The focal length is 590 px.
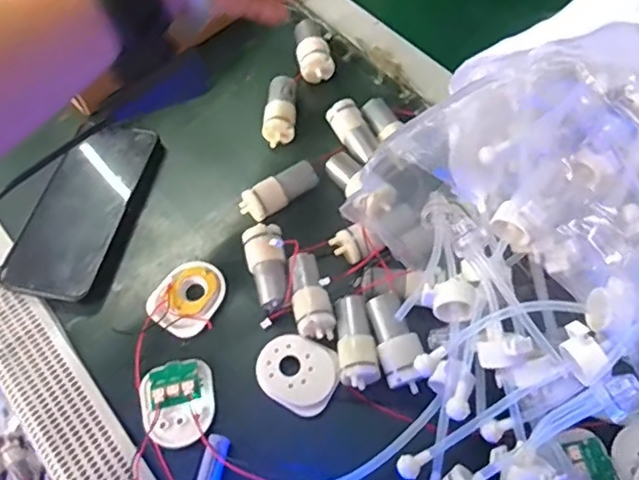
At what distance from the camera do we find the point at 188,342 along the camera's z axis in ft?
1.422

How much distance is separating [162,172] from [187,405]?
21.2 centimetres

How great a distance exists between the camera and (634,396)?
319mm

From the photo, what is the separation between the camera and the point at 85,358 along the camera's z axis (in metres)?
0.434

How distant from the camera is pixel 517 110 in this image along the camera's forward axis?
1.377ft

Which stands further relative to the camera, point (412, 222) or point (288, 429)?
point (412, 222)

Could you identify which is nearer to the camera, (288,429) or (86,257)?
(288,429)

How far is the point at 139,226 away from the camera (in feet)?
1.600

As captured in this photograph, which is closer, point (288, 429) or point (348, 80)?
point (288, 429)

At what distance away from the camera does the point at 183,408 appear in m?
0.403

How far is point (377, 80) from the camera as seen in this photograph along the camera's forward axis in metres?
0.539

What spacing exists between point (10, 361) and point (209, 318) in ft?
0.488

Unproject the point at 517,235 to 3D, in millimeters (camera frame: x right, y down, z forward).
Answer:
(129, -3, 382)

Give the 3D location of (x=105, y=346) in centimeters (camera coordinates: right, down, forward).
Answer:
(-15.9, 7.9, 43.5)

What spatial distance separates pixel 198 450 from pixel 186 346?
0.249 ft

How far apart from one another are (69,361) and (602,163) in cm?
41.3

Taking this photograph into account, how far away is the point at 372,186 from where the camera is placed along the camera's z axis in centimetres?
44.1

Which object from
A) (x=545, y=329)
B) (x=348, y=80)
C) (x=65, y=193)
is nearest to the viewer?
(x=545, y=329)

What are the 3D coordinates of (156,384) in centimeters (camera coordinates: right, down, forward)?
(-11.3, 10.0, 40.8)

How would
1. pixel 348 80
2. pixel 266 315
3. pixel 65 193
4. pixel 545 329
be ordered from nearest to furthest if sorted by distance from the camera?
pixel 545 329 → pixel 266 315 → pixel 65 193 → pixel 348 80

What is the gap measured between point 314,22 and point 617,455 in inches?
17.29

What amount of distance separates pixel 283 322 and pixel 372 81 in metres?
0.244

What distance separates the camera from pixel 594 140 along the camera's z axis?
430 millimetres
